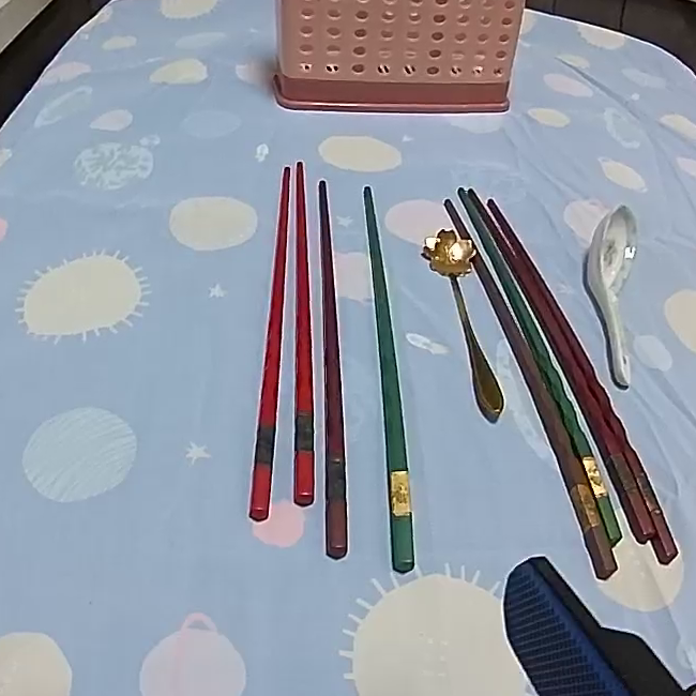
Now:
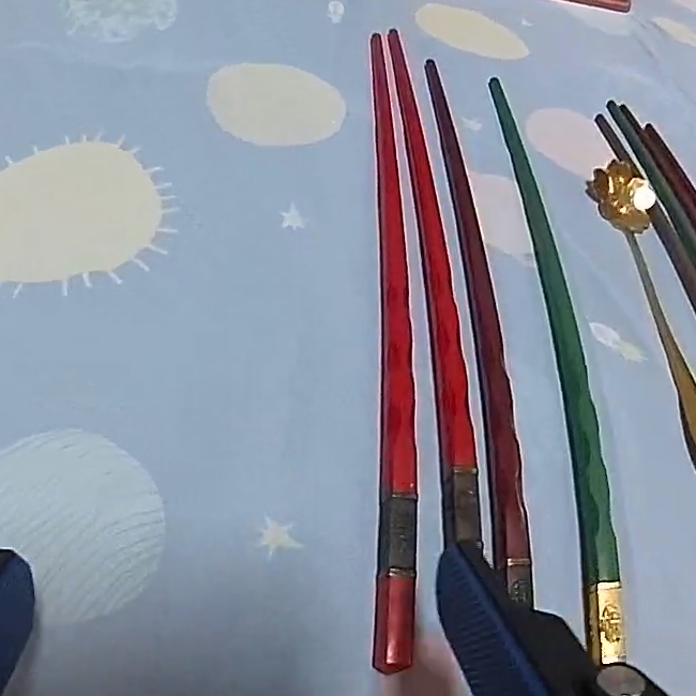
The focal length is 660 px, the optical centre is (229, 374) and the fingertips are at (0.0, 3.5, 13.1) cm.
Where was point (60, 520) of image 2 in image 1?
[78, 452]
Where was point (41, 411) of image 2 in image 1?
[70, 400]
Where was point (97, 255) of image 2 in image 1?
[103, 318]
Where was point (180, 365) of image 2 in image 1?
[148, 372]
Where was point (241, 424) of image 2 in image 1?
[180, 399]
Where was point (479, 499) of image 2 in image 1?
[313, 431]
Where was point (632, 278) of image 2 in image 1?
[449, 305]
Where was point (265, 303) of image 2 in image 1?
[197, 338]
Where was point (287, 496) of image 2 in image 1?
[204, 432]
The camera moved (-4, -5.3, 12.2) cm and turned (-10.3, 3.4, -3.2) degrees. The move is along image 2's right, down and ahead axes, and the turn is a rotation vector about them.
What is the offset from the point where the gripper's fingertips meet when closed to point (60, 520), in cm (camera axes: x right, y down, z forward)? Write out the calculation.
In image 1: (78, 452)
Lens distortion: small
Without the rotation = (78, 452) rotated by (10.3, -3.4, 3.2) degrees = (36, 323)
Parallax in y = 323 - 520 = -197 px
Pixels from centre = 323 - 374 = -51 px
Depth = (focal length × move down - pixels from centre × move ahead) / parallax = (660 × (-5.3) - (-51) × 12.2) / (-197) = (-3498 - (-622.2)) / (-197) = -2875.8 / (-197) = 14.6 cm
Right of the camera ≈ -3.9 cm
Down from the camera ≈ 3.4 cm
Offset = (right, down, depth) - fingertips = (-3.9, 3.4, 14.6) - (0.0, 3.5, 13.1) = (-3.9, -0.1, 1.5) cm
Between the fingers? no
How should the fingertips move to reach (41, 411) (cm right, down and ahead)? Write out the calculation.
In image 1: (70, 400)
Lens distortion: small
Without the rotation = (70, 400) rotated by (10.3, -3.4, 3.2) degrees = (28, 270)
Parallax in y = 270 - 411 = -141 px
Pixels from centre = 270 - 374 = -104 px
Depth = (focal length × move down - pixels from centre × move ahead) / parallax = (660 × (-5.3) - (-104) × 12.2) / (-141) = (-3498 - (-1268.8)) / (-141) = -2229.2 / (-141) = 15.8 cm
Right of the camera ≈ -4.7 cm
Down from the camera ≈ 0.9 cm
Offset = (right, down, depth) - fingertips = (-4.7, 0.9, 15.8) - (0.0, 3.5, 13.1) = (-4.7, -2.6, 2.7) cm
Between the fingers? no
